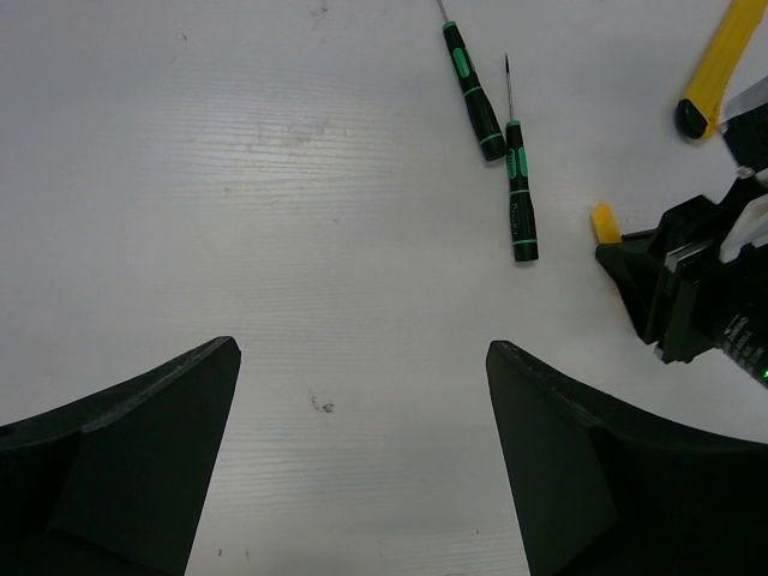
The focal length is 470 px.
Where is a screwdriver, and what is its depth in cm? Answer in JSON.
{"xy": [521, 207], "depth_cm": 32.0}
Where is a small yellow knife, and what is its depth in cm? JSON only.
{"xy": [697, 117], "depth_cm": 32.8}
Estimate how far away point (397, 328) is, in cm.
32.7
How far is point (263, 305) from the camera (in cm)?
31.9
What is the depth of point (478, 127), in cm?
31.8
